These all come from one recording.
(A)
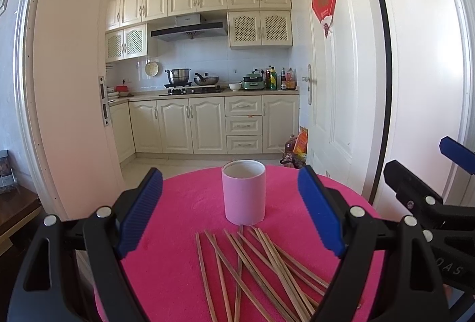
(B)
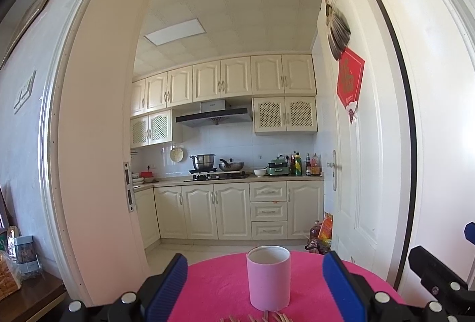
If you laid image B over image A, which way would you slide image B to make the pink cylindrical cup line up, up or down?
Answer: Up
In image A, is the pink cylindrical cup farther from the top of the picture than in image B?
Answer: No
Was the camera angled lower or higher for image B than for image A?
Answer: Higher
